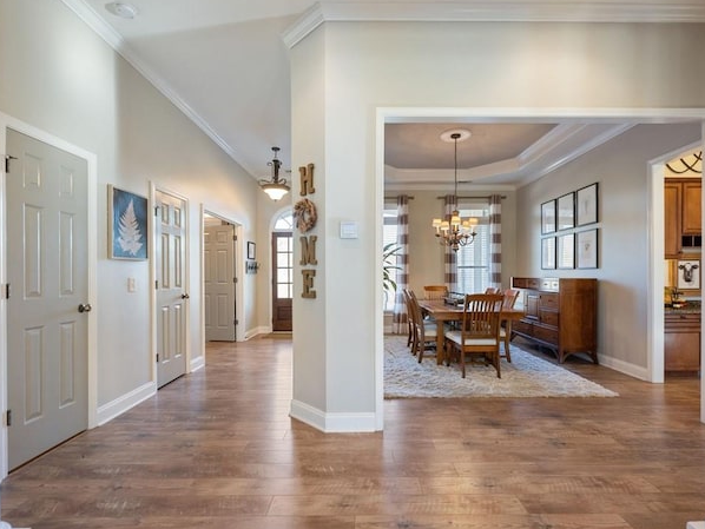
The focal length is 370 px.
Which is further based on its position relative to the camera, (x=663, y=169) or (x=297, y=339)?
(x=663, y=169)

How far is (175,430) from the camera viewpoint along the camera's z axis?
2.75m

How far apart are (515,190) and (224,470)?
6.85 meters

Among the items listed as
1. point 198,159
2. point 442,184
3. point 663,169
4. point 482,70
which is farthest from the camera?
point 442,184

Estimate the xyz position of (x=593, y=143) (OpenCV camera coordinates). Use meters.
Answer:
(3.09, -1.55, 4.72)

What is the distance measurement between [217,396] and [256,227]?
167 inches

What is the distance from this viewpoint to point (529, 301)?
17.5 ft

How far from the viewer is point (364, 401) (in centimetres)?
269

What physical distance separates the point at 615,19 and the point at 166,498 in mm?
4144

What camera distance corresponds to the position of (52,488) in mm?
2013

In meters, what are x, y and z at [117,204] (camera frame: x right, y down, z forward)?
(-1.90, -0.49, 3.06)

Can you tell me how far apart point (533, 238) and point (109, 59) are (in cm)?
627

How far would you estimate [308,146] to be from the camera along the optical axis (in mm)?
2825

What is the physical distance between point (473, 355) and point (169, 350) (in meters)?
3.68

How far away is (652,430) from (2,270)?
4318 millimetres

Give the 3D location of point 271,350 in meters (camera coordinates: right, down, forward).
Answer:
(-1.21, 1.30, 5.63)

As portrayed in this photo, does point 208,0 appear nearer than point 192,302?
Yes

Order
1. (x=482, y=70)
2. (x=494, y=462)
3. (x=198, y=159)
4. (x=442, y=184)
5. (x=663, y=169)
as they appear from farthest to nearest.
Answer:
(x=442, y=184) > (x=198, y=159) > (x=663, y=169) > (x=482, y=70) > (x=494, y=462)

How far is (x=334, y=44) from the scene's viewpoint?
270cm

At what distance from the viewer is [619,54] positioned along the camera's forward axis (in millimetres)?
2657

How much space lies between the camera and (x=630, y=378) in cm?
395

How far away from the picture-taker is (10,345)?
85.7 inches

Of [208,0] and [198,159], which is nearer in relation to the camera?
[208,0]
